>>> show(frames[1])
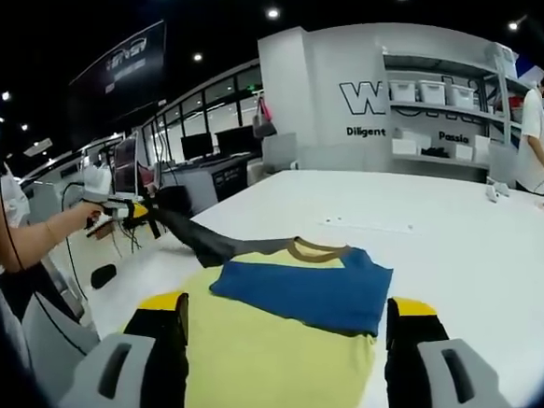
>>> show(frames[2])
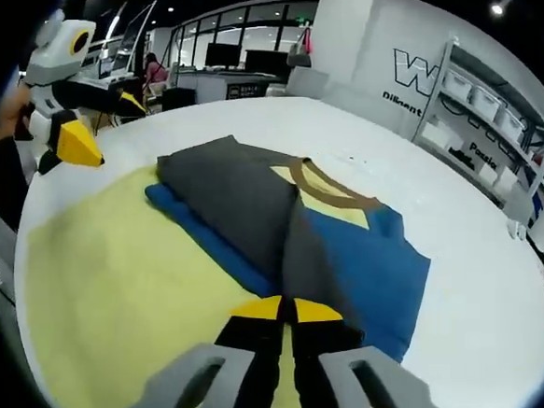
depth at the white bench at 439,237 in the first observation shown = 1 ft
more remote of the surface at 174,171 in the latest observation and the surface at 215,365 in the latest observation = the surface at 174,171 in the latest observation
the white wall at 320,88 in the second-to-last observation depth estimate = 8 ft
